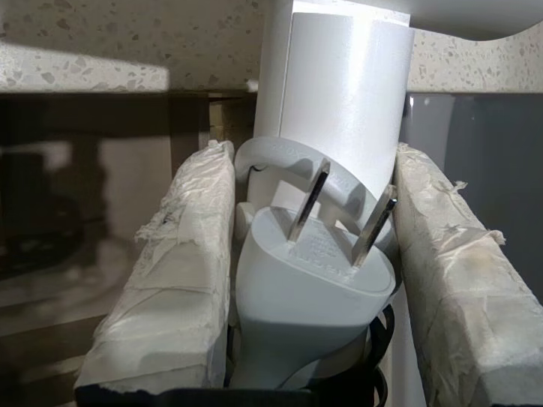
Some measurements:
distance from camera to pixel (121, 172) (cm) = 73.2
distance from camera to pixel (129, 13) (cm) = 17.4
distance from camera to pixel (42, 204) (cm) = 68.1
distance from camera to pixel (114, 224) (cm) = 73.8
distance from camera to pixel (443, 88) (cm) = 26.2
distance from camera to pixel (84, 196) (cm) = 70.9
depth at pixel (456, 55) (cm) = 26.3
